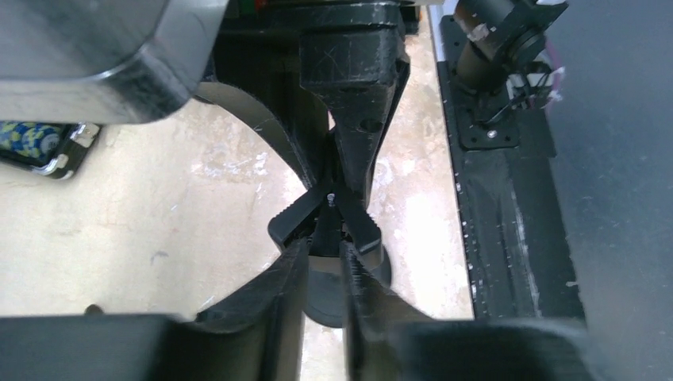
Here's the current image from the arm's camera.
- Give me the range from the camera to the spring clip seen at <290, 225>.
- The camera sees the spring clip seen at <290, 225> at a depth of 0.155 metres.
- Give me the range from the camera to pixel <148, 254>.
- The camera sees pixel <148, 254> at a depth of 0.371 metres.
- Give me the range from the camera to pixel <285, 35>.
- The camera sees pixel <285, 35> at a depth of 0.086 metres.
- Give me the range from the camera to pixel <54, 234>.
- The camera sees pixel <54, 234> at a depth of 0.376 metres.
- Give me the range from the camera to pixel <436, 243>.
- The camera sees pixel <436, 243> at a depth of 0.377 metres.
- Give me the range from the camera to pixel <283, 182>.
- The camera sees pixel <283, 182> at a depth of 0.398 metres.
